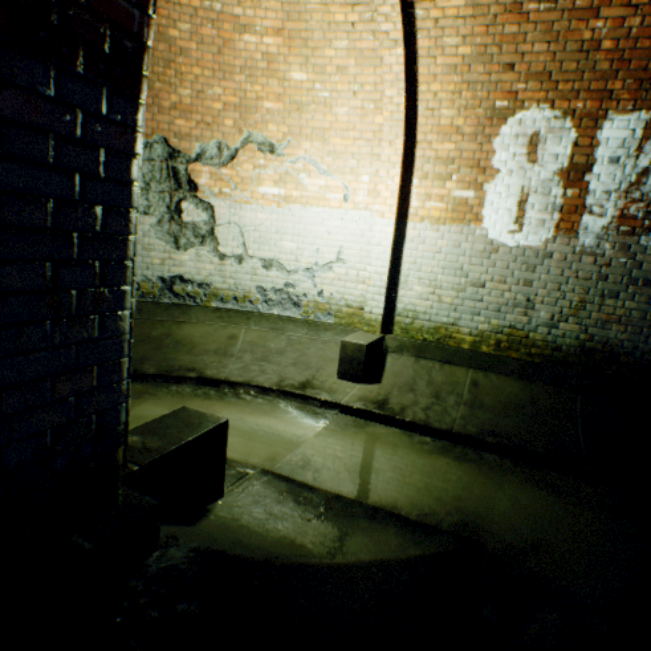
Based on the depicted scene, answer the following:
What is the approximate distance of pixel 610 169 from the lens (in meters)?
4.59

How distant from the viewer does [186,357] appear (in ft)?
18.7

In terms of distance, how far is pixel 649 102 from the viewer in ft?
13.8

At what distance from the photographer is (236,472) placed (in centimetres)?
319

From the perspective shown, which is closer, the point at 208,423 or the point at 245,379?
the point at 208,423

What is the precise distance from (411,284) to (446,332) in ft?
2.63

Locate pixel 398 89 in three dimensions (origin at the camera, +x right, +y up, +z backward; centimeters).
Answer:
(87, 278, -495)

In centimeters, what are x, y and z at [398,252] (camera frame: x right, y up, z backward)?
(101, 100, -578)

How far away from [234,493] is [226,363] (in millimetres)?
2910

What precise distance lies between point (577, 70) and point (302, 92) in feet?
10.5

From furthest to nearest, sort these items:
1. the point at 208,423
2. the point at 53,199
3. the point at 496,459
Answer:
the point at 496,459 > the point at 208,423 > the point at 53,199

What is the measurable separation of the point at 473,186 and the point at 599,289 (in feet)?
6.40

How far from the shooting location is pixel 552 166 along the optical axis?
4823 mm

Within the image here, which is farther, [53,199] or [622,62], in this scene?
[622,62]

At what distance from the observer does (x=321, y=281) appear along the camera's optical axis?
6.24 m

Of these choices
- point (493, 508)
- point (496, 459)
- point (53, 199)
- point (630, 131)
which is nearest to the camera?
point (53, 199)

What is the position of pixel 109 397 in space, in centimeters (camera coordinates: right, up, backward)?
(-81, -27, -164)

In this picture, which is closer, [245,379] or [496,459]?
[496,459]

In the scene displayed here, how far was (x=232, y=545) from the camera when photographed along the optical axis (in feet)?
7.00

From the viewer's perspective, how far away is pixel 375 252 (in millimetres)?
5688

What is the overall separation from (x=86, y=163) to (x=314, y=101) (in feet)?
16.0

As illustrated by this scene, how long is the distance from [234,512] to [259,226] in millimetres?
4485

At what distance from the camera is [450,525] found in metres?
3.01
